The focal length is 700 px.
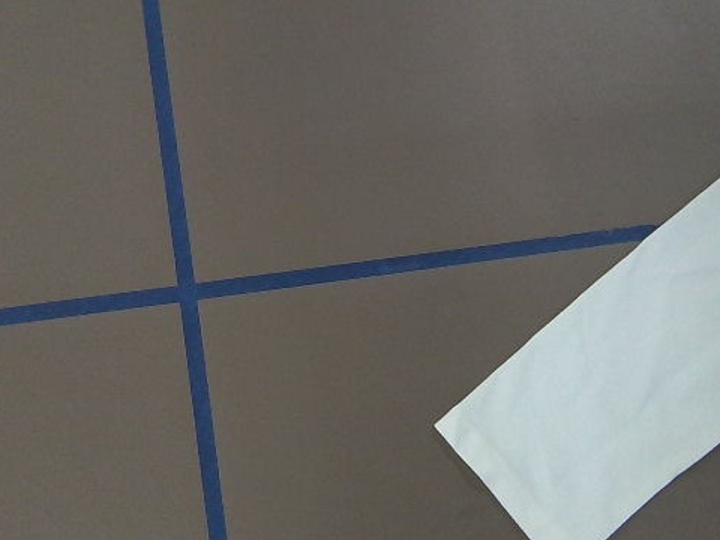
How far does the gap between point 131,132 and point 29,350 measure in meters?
0.14

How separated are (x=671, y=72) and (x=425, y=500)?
32.3 cm

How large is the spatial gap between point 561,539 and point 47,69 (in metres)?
0.42

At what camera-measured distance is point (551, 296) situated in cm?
43.6

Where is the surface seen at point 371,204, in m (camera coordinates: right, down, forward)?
(0.007, -0.040, 0.433)

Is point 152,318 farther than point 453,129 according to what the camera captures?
No

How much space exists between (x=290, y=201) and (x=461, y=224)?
107 millimetres

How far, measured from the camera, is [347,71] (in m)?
0.44

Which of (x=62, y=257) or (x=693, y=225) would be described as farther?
(x=693, y=225)

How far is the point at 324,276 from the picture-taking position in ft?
1.39

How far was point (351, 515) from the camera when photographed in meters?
0.40

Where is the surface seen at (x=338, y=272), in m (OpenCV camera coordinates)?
(-0.013, 0.001, 0.425)

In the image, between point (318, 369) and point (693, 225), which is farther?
point (693, 225)

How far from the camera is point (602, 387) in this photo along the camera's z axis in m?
0.43

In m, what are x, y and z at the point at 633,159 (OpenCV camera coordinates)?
(0.179, -0.072, 0.456)

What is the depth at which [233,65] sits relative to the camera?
437 millimetres

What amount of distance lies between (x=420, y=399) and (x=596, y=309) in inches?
4.96

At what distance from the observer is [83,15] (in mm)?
432

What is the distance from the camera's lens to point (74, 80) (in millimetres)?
426

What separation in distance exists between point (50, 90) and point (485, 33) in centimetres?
27.0

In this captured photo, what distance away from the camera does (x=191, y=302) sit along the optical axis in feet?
1.36
